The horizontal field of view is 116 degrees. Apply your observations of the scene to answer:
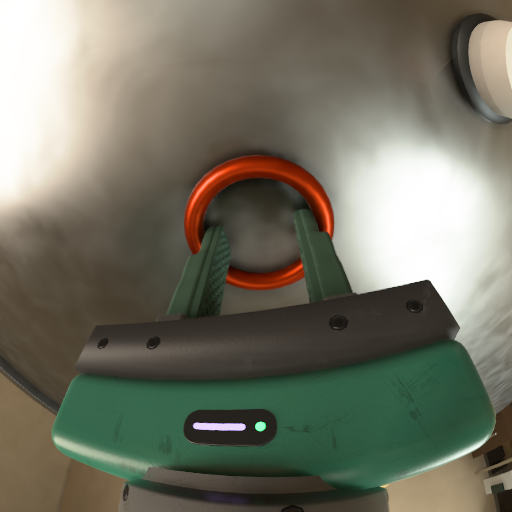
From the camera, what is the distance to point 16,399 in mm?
1668

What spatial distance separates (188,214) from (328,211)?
0.248ft

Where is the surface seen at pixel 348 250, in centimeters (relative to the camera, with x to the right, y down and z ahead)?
(6.0, -0.4, 15.8)

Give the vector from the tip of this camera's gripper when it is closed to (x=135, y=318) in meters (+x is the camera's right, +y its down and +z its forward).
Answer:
(-0.110, 0.070, 0.052)

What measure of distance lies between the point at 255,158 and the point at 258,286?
0.080 metres

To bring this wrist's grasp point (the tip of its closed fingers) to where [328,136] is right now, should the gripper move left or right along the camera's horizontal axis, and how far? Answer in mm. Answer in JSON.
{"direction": "right", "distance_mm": 35}

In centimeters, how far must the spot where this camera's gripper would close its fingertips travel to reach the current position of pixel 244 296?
5.5

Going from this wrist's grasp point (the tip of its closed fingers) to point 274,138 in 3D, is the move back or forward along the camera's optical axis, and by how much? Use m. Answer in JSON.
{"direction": "back", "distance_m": 0.032}

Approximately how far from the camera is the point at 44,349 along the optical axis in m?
0.269

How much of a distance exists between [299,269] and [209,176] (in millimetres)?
76

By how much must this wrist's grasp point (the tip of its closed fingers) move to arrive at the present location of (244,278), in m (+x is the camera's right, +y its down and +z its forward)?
(-0.010, 0.029, 0.008)

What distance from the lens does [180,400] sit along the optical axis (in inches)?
1.89

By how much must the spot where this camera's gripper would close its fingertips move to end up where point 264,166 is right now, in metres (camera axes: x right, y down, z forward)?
(0.001, -0.029, -0.034)

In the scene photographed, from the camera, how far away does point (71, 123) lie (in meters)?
0.110

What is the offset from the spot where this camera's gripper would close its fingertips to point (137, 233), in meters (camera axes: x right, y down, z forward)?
(-0.081, 0.000, 0.002)

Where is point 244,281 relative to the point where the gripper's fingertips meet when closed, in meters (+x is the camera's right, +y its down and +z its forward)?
(-0.010, 0.031, 0.008)

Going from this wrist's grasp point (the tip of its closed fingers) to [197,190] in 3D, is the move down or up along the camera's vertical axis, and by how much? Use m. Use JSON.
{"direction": "up", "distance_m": 0.020}

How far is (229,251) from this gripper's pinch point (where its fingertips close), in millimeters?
22

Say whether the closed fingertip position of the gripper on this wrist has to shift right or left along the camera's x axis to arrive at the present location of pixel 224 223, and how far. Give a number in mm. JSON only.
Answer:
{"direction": "left", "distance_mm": 22}

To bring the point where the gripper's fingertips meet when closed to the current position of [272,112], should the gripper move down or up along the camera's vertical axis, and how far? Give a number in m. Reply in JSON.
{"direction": "up", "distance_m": 0.057}
